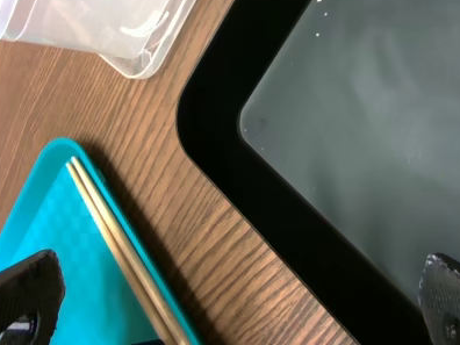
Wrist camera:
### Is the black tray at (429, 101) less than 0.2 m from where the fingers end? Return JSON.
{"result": true}

